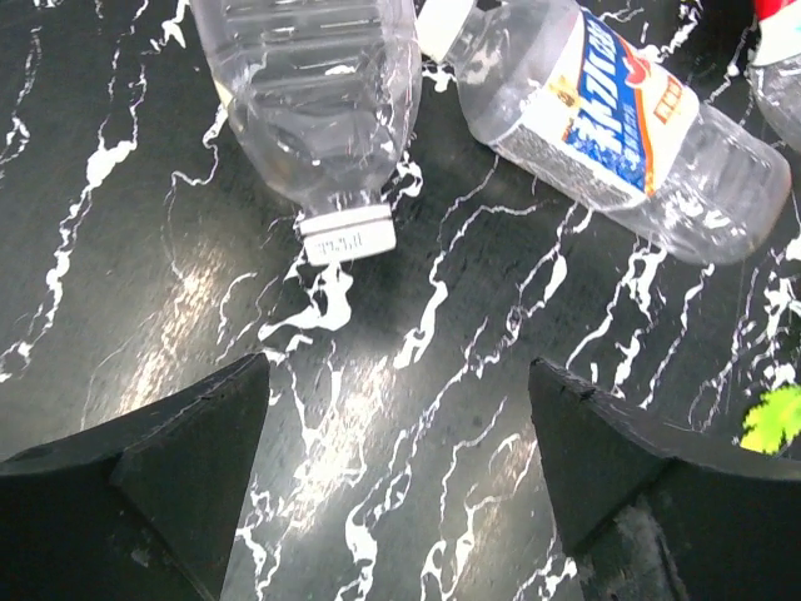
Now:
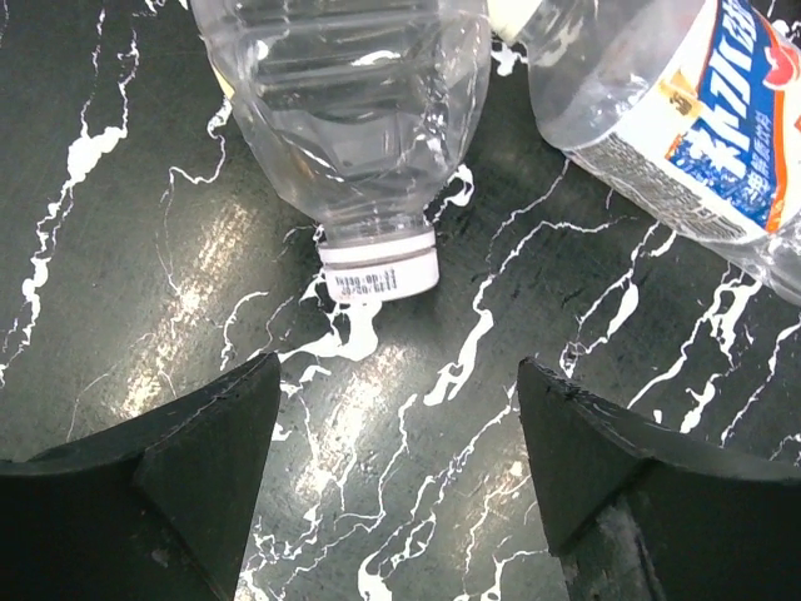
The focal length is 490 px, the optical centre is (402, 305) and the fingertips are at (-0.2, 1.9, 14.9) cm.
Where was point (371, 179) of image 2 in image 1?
[338, 162]
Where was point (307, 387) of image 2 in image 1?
[292, 354]
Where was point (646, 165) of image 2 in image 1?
[549, 148]
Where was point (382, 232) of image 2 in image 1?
[348, 205]
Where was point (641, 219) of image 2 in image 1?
[561, 202]
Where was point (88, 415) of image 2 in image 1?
[102, 388]
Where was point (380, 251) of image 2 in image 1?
[347, 218]
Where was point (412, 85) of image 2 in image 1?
[365, 90]
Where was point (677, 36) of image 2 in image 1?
[557, 51]
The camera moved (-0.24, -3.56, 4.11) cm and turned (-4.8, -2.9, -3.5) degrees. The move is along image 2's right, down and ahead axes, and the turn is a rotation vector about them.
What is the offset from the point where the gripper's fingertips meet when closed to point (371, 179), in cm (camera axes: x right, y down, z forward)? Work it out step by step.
In image 1: (338, 162)
Lens distortion: small
Corrected for the turn = (338, 162) rotated by (4.8, 2.9, 3.5) degrees = (372, 114)
Shift in y = 114 - 179 = -65 px
Pixels from centre = 114 - 305 = -191 px
Depth = (focal length * move down - pixels from centre * move ahead) / shift = (490 * (-3.56) - (-191) * 4.11) / (-65) = (-1744.4 - (-785.01)) / (-65) = -959.39 / (-65) = 14.8 cm
Right of the camera = (x - centre x) * depth / focal length = (371 - 402) * 14.8 / 490 = -0.9 cm
Down from the camera = (y - centre y) * depth / focal length = (179 - 305) * 14.8 / 490 = -3.8 cm
From the fingertips = (right, down, depth) - fingertips = (-0.9, -3.8, 14.8) - (-0.2, 1.9, 14.9) = (-0.7, -5.7, -0.1) cm
Would closing now pinch that exact spot? no
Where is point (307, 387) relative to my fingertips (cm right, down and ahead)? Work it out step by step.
In image 1: (292, 354)
Lens distortion: small
Corrected for the turn = (292, 354) rotated by (4.8, 2.9, 3.5) degrees = (317, 307)
Shift in y = 307 - 387 = -80 px
Pixels from centre = 307 - 305 = 2 px
Depth = (focal length * move down - pixels from centre * move ahead) / shift = (490 * (-3.56) - 2 * 4.11) / (-80) = (-1744.4 - 8.22) / (-80) = -1752.62 / (-80) = 21.9 cm
Right of the camera = (x - centre x) * depth / focal length = (307 - 402) * 21.9 / 490 = -4.2 cm
Down from the camera = (y - centre y) * depth / focal length = (387 - 305) * 21.9 / 490 = 3.7 cm
From the fingertips = (right, down, depth) - fingertips = (-4.2, 3.7, 21.9) - (-0.2, 1.9, 14.9) = (-4.0, 1.8, 7.0) cm
Would closing now pinch that exact spot? no
